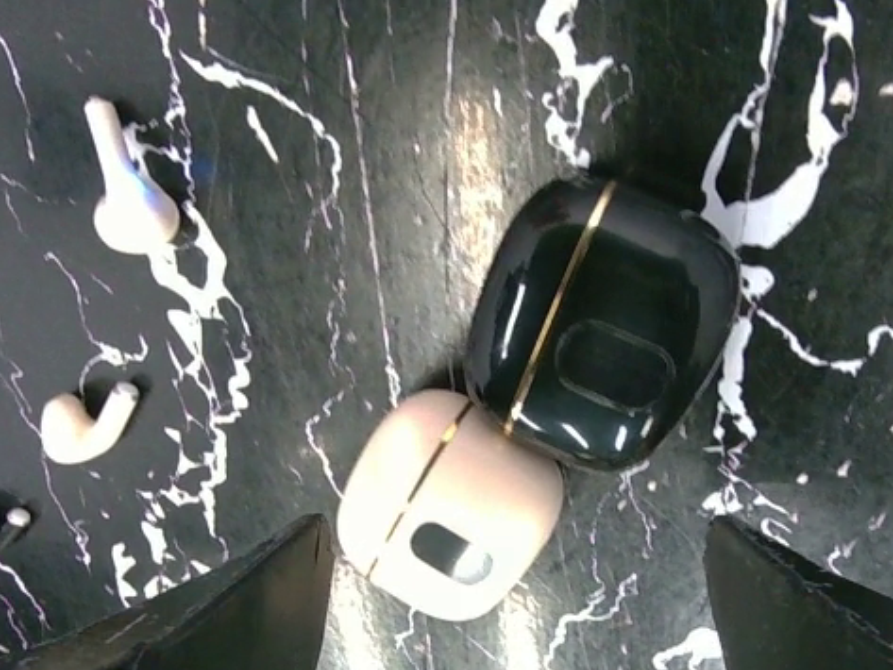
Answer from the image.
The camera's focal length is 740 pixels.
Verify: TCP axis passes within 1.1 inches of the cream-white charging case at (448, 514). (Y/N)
Y

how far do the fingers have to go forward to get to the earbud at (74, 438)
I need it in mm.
46 millimeters

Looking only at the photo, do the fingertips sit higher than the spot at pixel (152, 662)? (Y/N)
Y

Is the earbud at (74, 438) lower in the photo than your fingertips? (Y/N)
N

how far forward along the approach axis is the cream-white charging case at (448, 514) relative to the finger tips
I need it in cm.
0.6 centimeters

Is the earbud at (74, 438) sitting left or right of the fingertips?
Left

